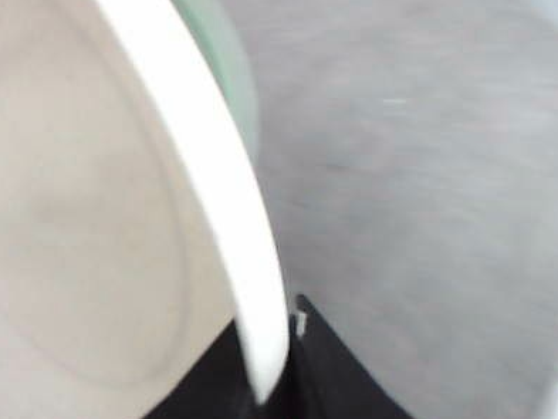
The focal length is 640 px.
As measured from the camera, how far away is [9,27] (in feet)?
0.44

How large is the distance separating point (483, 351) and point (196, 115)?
47.2 cm

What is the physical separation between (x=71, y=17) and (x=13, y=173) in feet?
0.18

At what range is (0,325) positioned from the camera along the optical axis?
195 mm

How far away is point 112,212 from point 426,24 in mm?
585

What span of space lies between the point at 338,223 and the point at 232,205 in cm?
43.0

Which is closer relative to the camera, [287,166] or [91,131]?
[91,131]

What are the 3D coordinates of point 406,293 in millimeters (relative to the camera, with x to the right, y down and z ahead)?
(99, 65, 507)

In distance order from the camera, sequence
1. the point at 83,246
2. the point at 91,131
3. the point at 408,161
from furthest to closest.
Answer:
the point at 408,161 → the point at 83,246 → the point at 91,131

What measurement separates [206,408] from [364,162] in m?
0.48

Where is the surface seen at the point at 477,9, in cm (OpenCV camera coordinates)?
(22.0, -22.1, 70.2)

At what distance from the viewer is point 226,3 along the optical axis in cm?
57.8

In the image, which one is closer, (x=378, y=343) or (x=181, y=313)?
(x=181, y=313)

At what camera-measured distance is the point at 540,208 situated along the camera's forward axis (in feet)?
1.96

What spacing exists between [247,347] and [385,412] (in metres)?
0.02

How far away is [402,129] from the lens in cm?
58.2

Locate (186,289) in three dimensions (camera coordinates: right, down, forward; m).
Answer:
(-0.019, 0.017, 0.138)

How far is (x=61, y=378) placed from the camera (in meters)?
0.18

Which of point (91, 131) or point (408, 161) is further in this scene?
point (408, 161)

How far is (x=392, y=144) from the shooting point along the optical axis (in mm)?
572

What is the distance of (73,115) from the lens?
5.34 inches

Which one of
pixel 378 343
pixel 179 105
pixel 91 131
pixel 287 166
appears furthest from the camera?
pixel 287 166

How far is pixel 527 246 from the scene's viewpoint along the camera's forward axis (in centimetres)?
57.2
